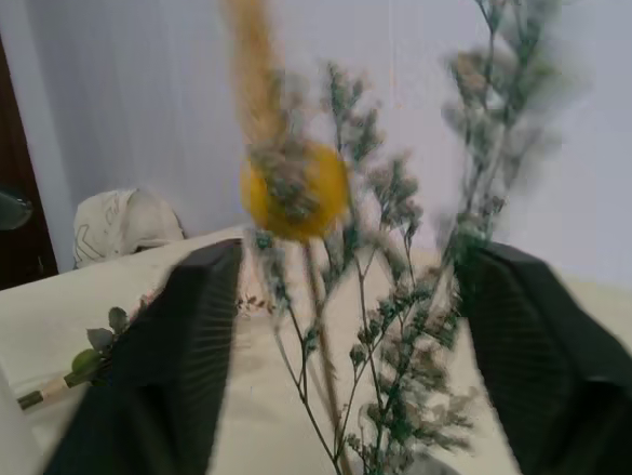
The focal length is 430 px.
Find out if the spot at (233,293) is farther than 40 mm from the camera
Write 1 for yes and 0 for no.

1

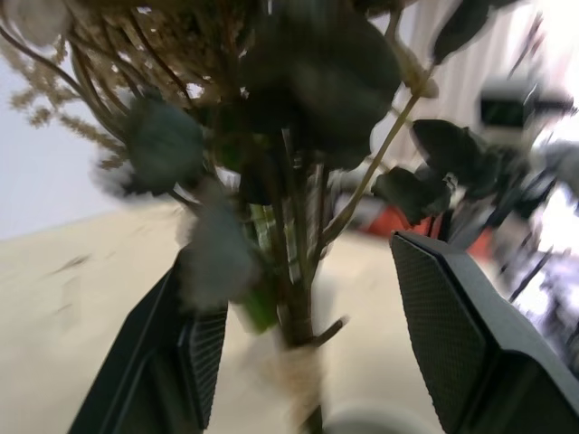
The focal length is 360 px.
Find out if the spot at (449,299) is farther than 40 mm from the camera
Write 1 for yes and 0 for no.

1

